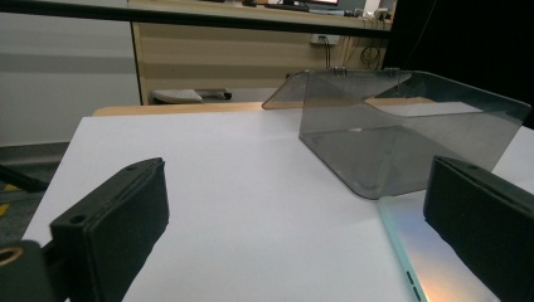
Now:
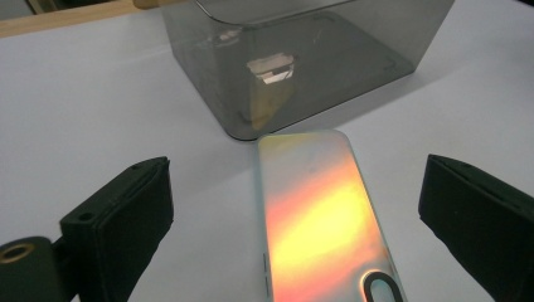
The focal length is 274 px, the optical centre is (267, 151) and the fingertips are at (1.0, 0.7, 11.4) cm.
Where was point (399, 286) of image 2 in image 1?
out of view
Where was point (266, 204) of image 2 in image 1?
[400, 239]
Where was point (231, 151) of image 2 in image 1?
[359, 205]
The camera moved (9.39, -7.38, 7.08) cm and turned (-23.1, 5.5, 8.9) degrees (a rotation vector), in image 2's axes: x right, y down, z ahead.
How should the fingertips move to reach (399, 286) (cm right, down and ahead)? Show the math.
In image 1: out of view, so can't triangulate
Depth ≈ 15.2 cm
Right of the camera = (x − centre x) × depth ÷ focal length = (399 − 267) × 15.2 ÷ 274 = 7.3 cm
Down from the camera = (y − centre y) × depth ÷ focal length = (286 − 151) × 15.2 ÷ 274 = 7.5 cm
Offset = (right, down, depth) − fingertips = (7.3, 7.5, 15.2) − (1.0, 0.7, 11.4) = (6.3, 6.8, 3.8) cm
Would closing now pinch that exact spot? no
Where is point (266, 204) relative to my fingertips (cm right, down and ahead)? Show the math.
In image 1: (400, 239)
Lens distortion: small
Without the rotation = (400, 239) rotated by (23.1, -5.5, -8.9) degrees = (368, 107)
Shift in x = 368 − 266 = 102 px
Pixels from centre = 368 − 267 = 101 px
Depth = (focal length × move right − pixels from centre × move ahead) ÷ shift = (274 × 9.39 − 101 × 7.08) ÷ 102 = (2572.86 − 715.08) ÷ 102 = 1857.78 ÷ 102 = 18.2 cm
Right of the camera = (x − centre x) × depth ÷ focal length = (266 − 267) × 18.2 ÷ 274 = -0.1 cm
Down from the camera = (y − centre y) × depth ÷ focal length = (204 − 151) × 18.2 ÷ 274 = 3.5 cm
Offset = (right, down, depth) − fingertips = (-0.1, 3.5, 18.2) − (1.0, 0.7, 11.4) = (-1.1, 2.8, 6.8) cm
Would closing now pinch that exact spot? no
